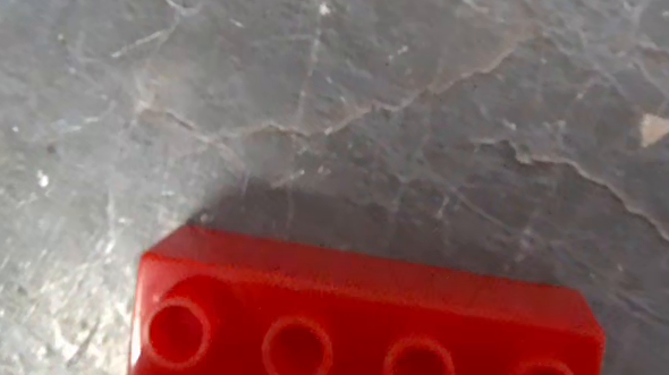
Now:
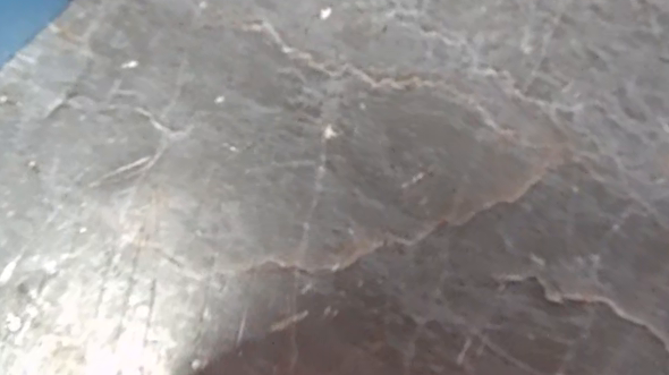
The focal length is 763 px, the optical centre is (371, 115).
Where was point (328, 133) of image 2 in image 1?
[323, 9]
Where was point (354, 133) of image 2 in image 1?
[346, 9]
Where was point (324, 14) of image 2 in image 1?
out of view
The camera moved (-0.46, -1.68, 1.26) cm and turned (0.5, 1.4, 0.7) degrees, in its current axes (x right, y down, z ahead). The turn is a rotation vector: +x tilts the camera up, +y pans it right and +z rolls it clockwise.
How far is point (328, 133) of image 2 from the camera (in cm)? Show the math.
Match in image 1: (323, 9)
Lens distortion: small, but non-square pixels can throw off triangulation
Depth by eye ≈ 10.8 cm
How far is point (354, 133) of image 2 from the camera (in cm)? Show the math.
Match in image 1: (346, 9)
Lens distortion: small, but non-square pixels can throw off triangulation
Depth by eye ≈ 10.7 cm
